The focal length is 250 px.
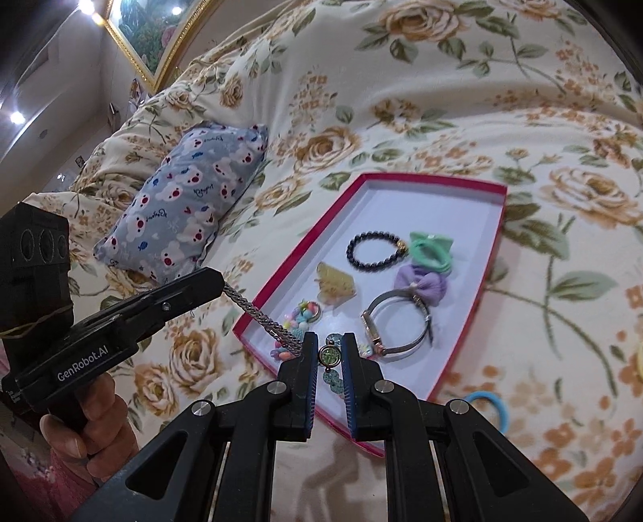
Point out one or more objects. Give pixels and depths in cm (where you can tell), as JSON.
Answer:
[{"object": "blue hair tie", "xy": [492, 405]}, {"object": "red tray", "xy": [462, 257], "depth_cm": 21.7}, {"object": "blue pillow", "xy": [184, 200], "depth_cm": 52.8}, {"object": "green beaded bracelet", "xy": [330, 356]}, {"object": "black bead bracelet", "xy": [376, 251]}]

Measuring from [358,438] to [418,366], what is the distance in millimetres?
127

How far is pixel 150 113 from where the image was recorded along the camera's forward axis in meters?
0.58

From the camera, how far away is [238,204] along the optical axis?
66.4 cm

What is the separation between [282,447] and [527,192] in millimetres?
377

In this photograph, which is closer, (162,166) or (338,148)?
(338,148)

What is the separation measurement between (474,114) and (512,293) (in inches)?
15.46

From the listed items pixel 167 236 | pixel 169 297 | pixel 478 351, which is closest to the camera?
pixel 169 297

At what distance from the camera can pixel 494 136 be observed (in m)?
0.29

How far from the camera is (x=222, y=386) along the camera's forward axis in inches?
11.14

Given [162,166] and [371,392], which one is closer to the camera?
[371,392]

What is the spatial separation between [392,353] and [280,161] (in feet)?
1.94

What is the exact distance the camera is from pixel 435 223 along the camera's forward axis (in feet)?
0.85

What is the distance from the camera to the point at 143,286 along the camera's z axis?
0.52 m

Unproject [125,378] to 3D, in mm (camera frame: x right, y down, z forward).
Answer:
(-435, 225, 366)

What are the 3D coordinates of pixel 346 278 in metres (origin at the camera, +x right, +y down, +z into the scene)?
(0.020, 0.004, 0.250)

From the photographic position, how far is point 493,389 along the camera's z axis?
0.429 feet

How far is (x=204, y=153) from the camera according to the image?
0.57 m
